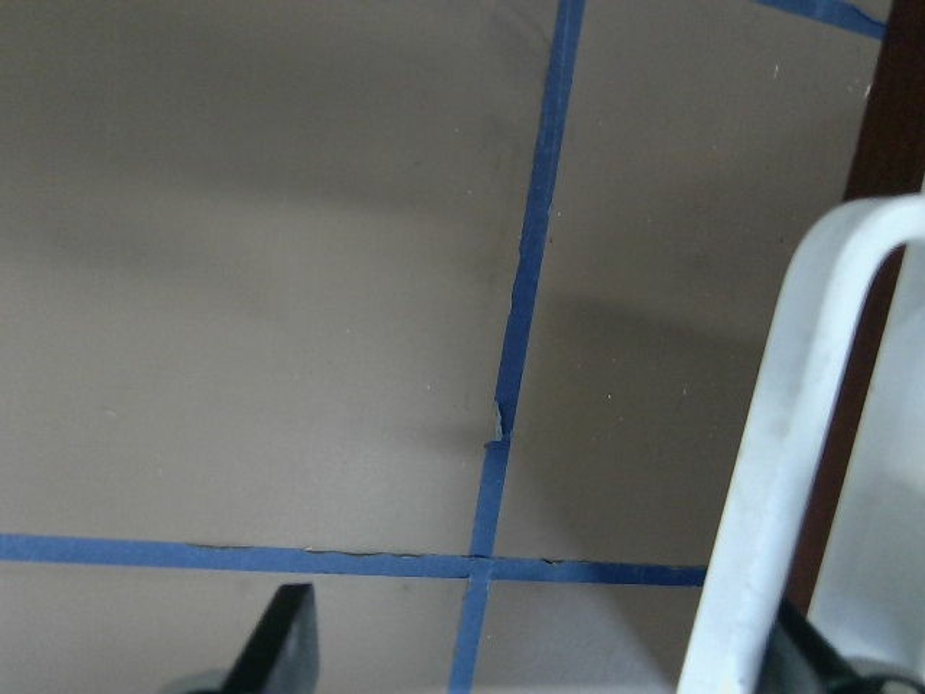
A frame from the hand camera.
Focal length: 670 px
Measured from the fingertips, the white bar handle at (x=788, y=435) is 2.8 in away.
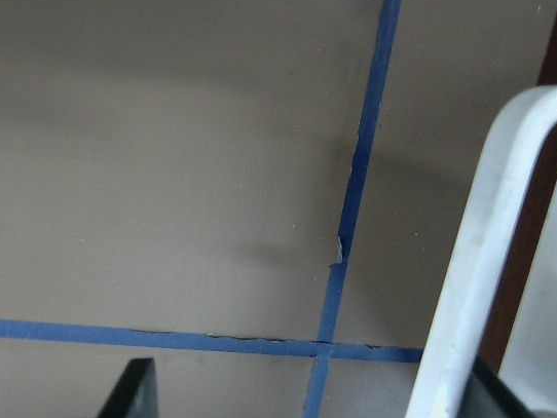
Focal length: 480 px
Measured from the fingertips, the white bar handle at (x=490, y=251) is 2.8 in away.
